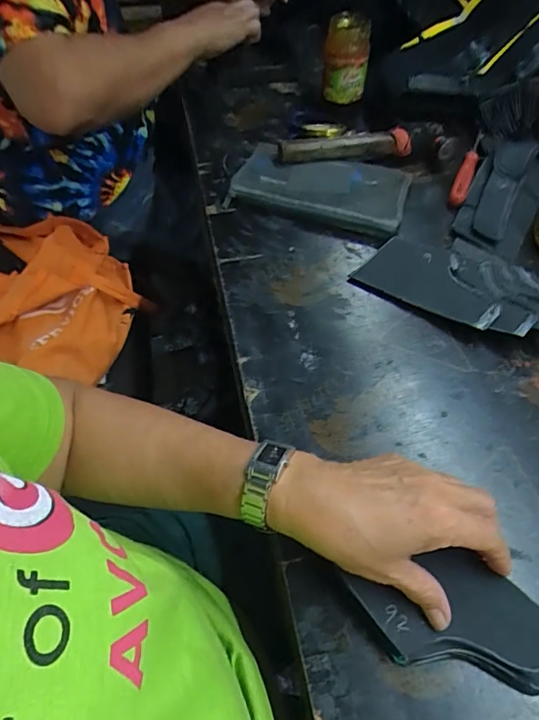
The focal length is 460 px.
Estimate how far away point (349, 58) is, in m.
0.58
